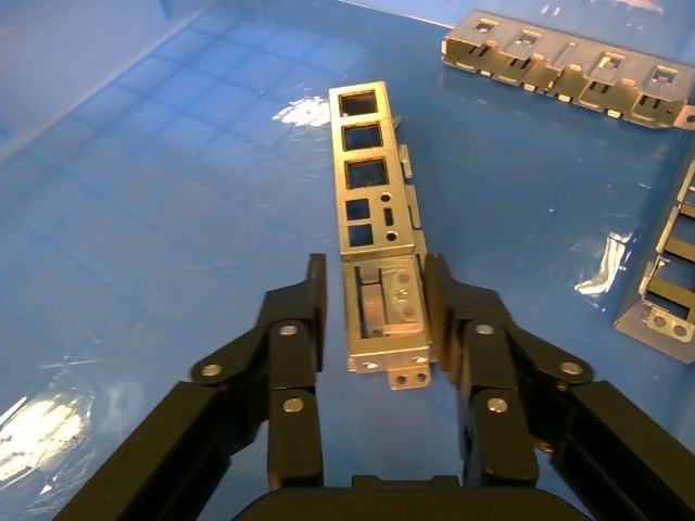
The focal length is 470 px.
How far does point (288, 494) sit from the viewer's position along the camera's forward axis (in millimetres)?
70

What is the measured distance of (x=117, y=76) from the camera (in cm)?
28.7

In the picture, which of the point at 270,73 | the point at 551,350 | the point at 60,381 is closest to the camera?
the point at 551,350

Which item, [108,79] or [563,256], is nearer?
[563,256]

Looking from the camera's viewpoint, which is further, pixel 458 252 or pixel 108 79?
pixel 108 79

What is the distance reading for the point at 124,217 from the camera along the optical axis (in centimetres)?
22.7

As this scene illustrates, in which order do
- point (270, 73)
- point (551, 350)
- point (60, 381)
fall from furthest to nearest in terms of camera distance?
point (270, 73)
point (60, 381)
point (551, 350)

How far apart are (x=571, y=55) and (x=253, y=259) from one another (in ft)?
0.610

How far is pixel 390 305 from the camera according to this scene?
161mm

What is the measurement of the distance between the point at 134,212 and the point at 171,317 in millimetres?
64

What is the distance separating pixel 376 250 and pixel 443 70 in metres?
0.148

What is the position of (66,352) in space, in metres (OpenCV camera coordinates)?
(-0.115, 0.038, 0.192)

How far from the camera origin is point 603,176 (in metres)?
0.214

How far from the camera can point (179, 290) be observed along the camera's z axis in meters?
0.203

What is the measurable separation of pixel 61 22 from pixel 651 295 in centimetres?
31.6

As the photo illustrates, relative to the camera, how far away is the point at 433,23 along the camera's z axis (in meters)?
0.289

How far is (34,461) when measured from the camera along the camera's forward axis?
0.170 metres

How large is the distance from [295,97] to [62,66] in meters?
0.132

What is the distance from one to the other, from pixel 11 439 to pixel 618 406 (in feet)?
0.660

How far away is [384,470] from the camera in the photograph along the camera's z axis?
15.9cm

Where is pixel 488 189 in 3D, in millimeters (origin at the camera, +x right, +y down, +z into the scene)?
(65, -33, 218)

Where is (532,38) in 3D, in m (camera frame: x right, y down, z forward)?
(0.097, -0.116, 0.247)
